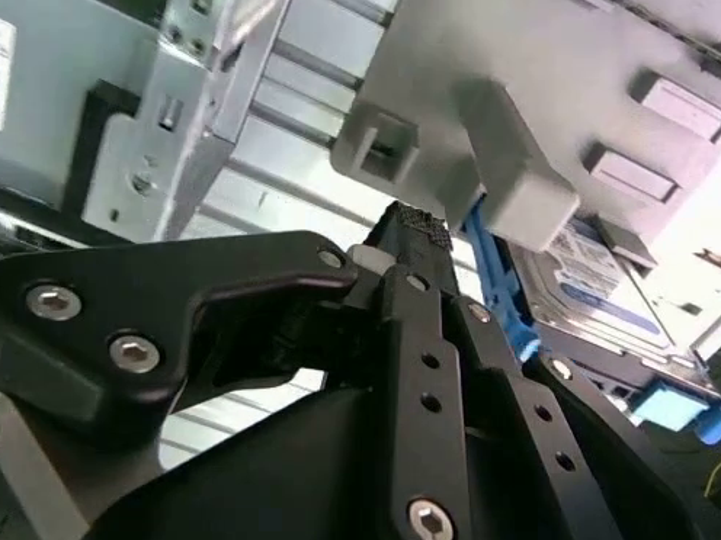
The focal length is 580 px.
Straight-line distance, point [413, 248] to the disk at [593, 277]: 7.4 inches.
Ranking the disk at [593, 277] and point [22, 224] by depth, the farther comes out as the disk at [593, 277].
The depth of point [230, 269] is 3.7 inches.
A string stretched from point [589, 6] to point [339, 240] would measure 8.1 inches.
The z-distance from the camera to point [589, 6] is 12.0 inches.
The distance from the camera to point [681, 0] comes out to 11.8 inches.
Measured from the camera, the closer of point [413, 248] and point [339, 240] is point [413, 248].
